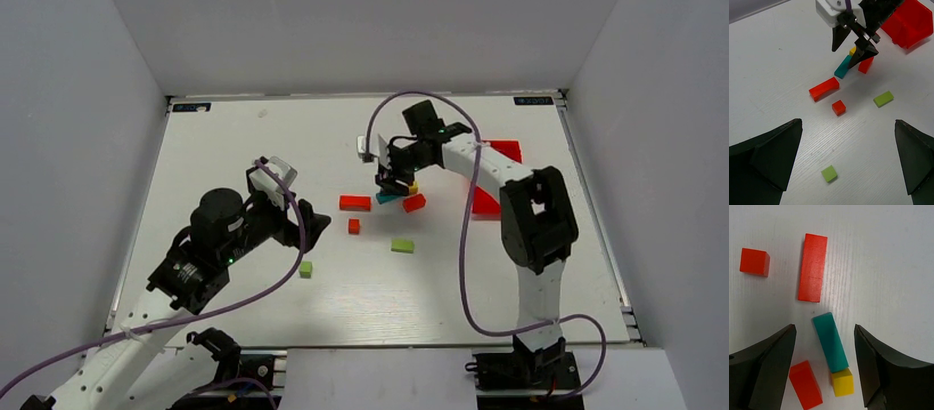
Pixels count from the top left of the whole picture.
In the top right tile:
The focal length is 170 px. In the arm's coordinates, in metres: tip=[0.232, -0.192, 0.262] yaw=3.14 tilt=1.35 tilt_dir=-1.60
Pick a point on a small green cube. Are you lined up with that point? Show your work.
Small green cube: at (829, 173)
Spot straight below the gripper: (836, 161)
Offset right in the picture ~ -0.015 m
Offset up in the picture ~ -0.027 m
Picture right, in the arm's axes = (cos(yaw), sin(yaw)) = (cos(3.14), sin(3.14)) = (-1.000, 0.002)
Picture up, in the arm's axes = (-sin(yaw), cos(yaw)) = (-0.002, -1.000)
Move = offset right * picture right + offset up * picture up = -0.015 * (-1.000, 0.002) + (-0.027) * (-0.002, -1.000) = (0.015, 0.027) m
New position = tip + move = (0.232, -0.192) + (0.015, 0.027) = (0.247, -0.165) m
Length of the move = sqrt(0.015**2 + 0.027**2) = 0.031 m
Lined up (within 0.02 m)? 0.031 >= 0.02, so no
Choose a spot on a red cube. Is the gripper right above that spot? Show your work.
Red cube: at (839, 107)
Spot straight below the gripper: (836, 161)
Offset right in the picture ~ -0.001 m
Offset up in the picture ~ 0.119 m
Picture right, in the arm's axes = (cos(yaw), sin(yaw)) = (cos(3.14), sin(3.14)) = (-1.000, 0.002)
Picture up, in the arm's axes = (-sin(yaw), cos(yaw)) = (-0.002, -1.000)
Move = offset right * picture right + offset up * picture up = -0.001 * (-1.000, 0.002) + 0.119 * (-0.002, -1.000) = (0.001, -0.119) m
New position = tip + move = (0.232, -0.192) + (0.001, -0.119) = (0.233, -0.311) m
Length of the move = sqrt(0.001**2 + (-0.119)**2) = 0.119 m
Lined up (within 0.02 m)? 0.119 >= 0.02, so no
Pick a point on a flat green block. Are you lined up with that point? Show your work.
Flat green block: at (883, 98)
Spot straight below the gripper: (836, 161)
Offset right in the picture ~ 0.115 m
Offset up in the picture ~ 0.157 m
Picture right, in the arm's axes = (cos(yaw), sin(yaw)) = (cos(3.14), sin(3.14)) = (-1.000, 0.002)
Picture up, in the arm's axes = (-sin(yaw), cos(yaw)) = (-0.002, -1.000)
Move = offset right * picture right + offset up * picture up = 0.115 * (-1.000, 0.002) + 0.157 * (-0.002, -1.000) = (-0.115, -0.157) m
New position = tip + move = (0.232, -0.192) + (-0.115, -0.157) = (0.117, -0.349) m
Length of the move = sqrt((-0.115)**2 + (-0.157)**2) = 0.195 m
Lined up (within 0.02 m)? 0.195 >= 0.02, so no
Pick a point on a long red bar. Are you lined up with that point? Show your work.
Long red bar: at (823, 89)
Spot straight below the gripper: (836, 161)
Offset right in the picture ~ -0.041 m
Offset up in the picture ~ 0.167 m
Picture right, in the arm's axes = (cos(yaw), sin(yaw)) = (cos(3.14), sin(3.14)) = (-1.000, 0.002)
Picture up, in the arm's axes = (-sin(yaw), cos(yaw)) = (-0.002, -1.000)
Move = offset right * picture right + offset up * picture up = -0.041 * (-1.000, 0.002) + 0.167 * (-0.002, -1.000) = (0.041, -0.167) m
New position = tip + move = (0.232, -0.192) + (0.041, -0.167) = (0.273, -0.359) m
Length of the move = sqrt(0.041**2 + (-0.167)**2) = 0.172 m
Lined up (within 0.02 m)? 0.172 >= 0.02, so no
